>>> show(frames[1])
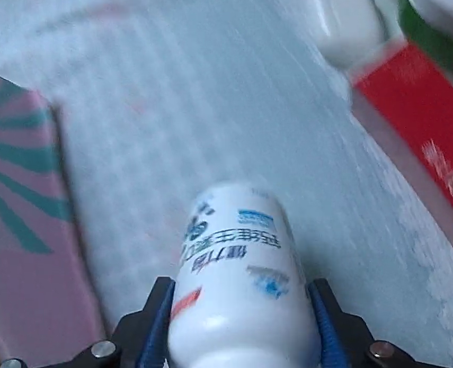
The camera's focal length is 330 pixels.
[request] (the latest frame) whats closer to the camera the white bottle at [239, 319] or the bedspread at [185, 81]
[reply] white bottle
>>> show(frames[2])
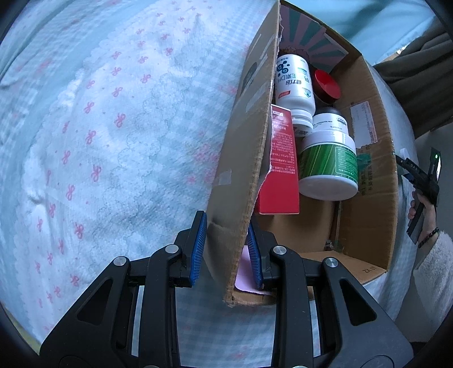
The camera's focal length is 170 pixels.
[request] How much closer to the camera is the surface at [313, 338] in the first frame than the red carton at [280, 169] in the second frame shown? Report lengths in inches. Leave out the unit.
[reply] 2
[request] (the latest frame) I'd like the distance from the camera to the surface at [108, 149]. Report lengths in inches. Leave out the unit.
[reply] 6
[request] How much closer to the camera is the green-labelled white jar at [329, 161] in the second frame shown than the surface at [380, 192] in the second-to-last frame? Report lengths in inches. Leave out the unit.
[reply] 1
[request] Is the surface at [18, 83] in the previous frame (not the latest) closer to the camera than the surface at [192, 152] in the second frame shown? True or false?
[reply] false
